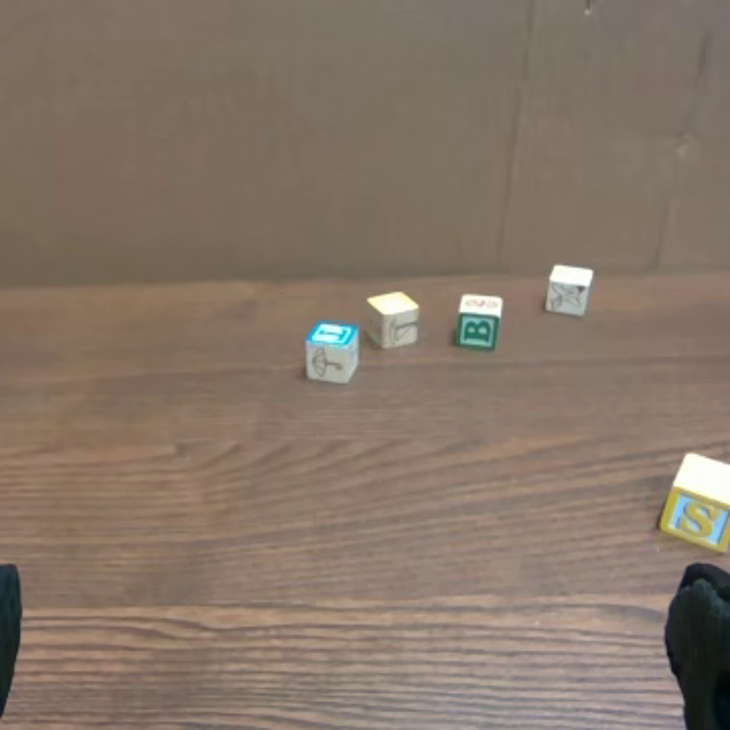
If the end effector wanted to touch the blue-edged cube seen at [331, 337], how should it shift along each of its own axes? It's 0.8 centimeters right, 10.9 centimeters down and 34.5 centimeters forward.
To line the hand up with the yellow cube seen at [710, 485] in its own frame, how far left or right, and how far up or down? The alignment correction needed for the yellow cube seen at [710, 485] in the end effector's frame is 18.8 centimeters right and 11.7 centimeters down.
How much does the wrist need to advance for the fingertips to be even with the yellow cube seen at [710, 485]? Estimated 18.7 centimeters.
